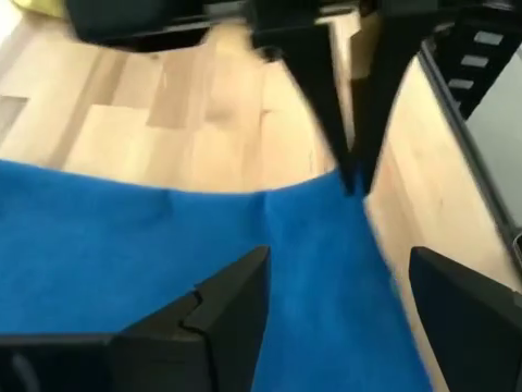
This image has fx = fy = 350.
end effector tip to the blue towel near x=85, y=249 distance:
16.9 centimeters
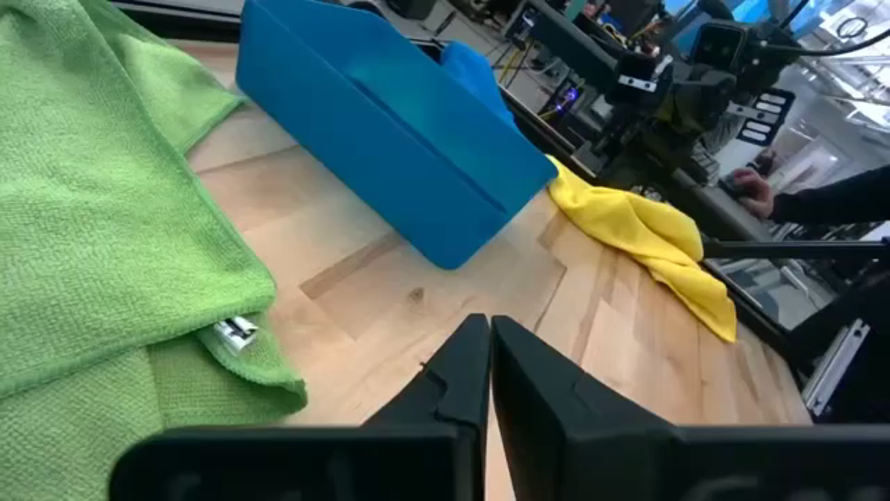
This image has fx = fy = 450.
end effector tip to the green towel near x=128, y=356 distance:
11.8 centimeters
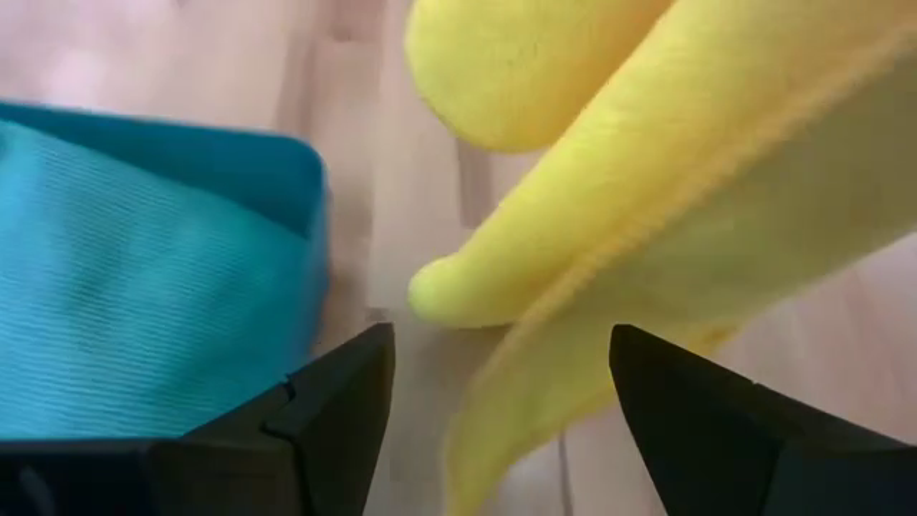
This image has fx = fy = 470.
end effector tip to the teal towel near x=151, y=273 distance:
12.9 centimeters
